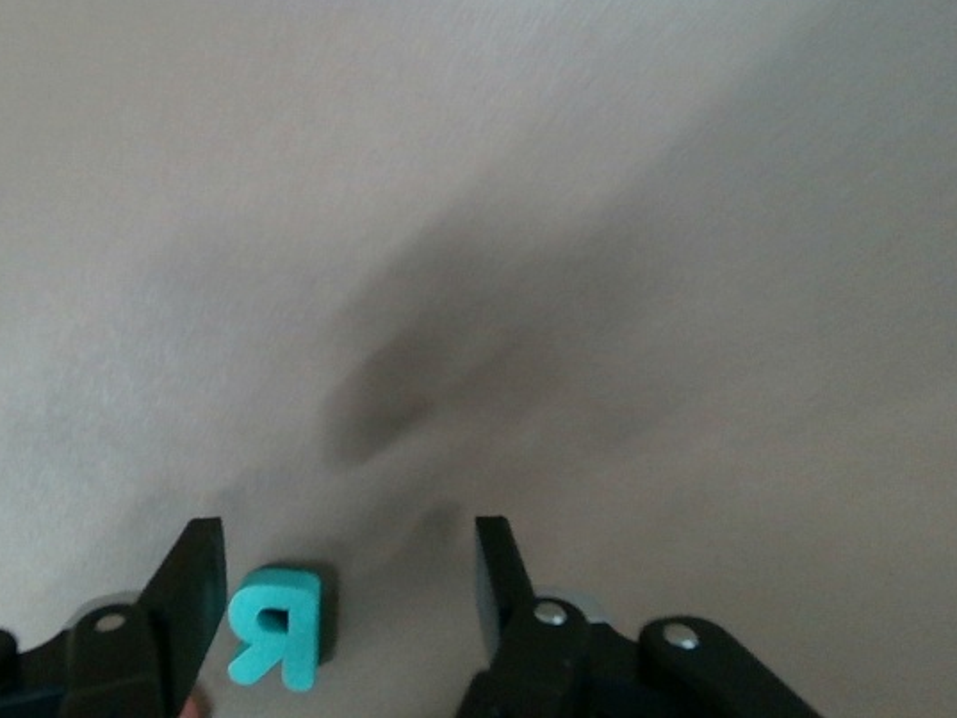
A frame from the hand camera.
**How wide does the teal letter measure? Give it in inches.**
1.0 in

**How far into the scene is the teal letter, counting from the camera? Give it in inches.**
7.9 in

